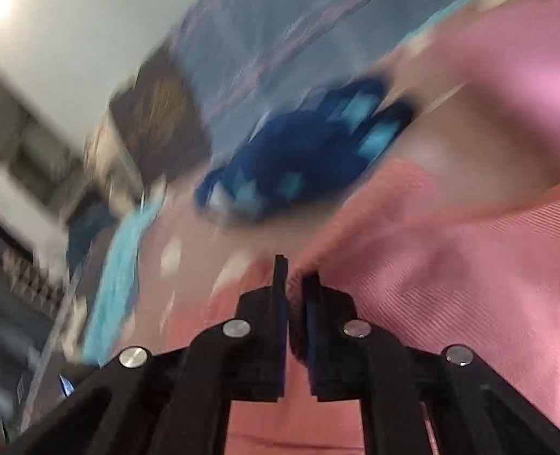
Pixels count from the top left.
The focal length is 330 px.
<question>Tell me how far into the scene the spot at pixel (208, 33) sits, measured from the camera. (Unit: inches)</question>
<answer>36.8 inches</answer>
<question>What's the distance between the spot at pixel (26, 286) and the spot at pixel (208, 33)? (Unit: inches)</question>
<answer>158.5 inches</answer>
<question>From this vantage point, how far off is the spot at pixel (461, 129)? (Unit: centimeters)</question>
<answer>25.7 centimeters</answer>
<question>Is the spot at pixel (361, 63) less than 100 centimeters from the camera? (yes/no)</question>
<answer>yes</answer>
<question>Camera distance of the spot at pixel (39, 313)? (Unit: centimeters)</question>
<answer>331.7 centimeters</answer>
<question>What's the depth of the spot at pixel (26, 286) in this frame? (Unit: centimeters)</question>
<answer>324.9 centimeters</answer>
